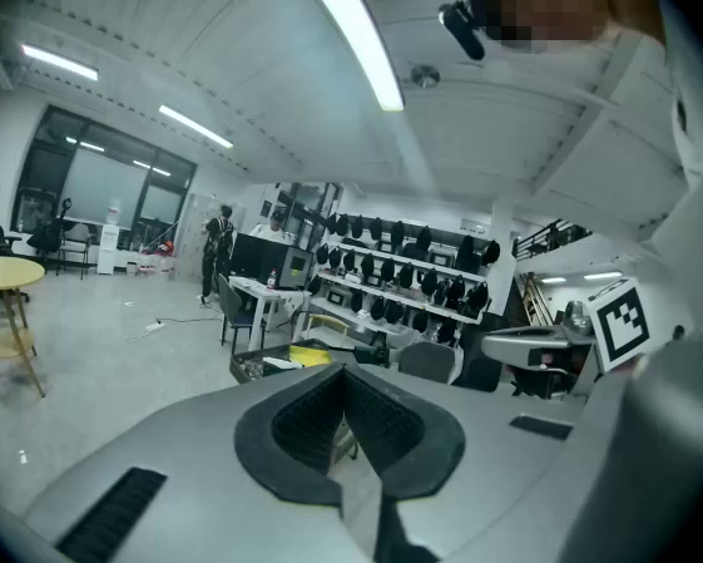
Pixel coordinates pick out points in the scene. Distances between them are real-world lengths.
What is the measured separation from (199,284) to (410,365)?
400.5 cm

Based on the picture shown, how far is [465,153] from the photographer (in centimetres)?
182.2

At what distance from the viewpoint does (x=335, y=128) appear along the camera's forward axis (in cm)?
198.1

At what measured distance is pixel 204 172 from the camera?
307.0 centimetres

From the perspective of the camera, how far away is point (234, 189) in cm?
383.5

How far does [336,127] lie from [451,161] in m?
1.535

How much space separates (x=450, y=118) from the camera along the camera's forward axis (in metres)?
1.405

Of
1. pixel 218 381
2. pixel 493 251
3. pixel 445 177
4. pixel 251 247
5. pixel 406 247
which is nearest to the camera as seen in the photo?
pixel 218 381

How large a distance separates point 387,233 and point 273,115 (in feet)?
7.088

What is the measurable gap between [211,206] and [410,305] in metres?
4.108

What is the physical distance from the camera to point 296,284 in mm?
2033

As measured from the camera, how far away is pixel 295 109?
170.3cm

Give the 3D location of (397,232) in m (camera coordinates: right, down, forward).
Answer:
(0.494, -0.515, 1.942)

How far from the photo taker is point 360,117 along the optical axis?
5.623 ft

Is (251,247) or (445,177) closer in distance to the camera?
(251,247)

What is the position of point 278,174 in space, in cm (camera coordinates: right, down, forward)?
(-152.3, -226.4, 349.5)

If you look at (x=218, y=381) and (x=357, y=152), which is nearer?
(x=218, y=381)

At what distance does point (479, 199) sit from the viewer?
2.350 metres

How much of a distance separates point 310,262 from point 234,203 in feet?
10.588

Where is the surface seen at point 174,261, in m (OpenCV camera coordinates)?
(-3.528, -0.372, 2.892)

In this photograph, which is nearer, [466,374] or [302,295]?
[466,374]

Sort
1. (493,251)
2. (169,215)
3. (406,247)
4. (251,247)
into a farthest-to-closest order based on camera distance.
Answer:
(169,215), (406,247), (251,247), (493,251)

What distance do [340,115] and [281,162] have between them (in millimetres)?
1515
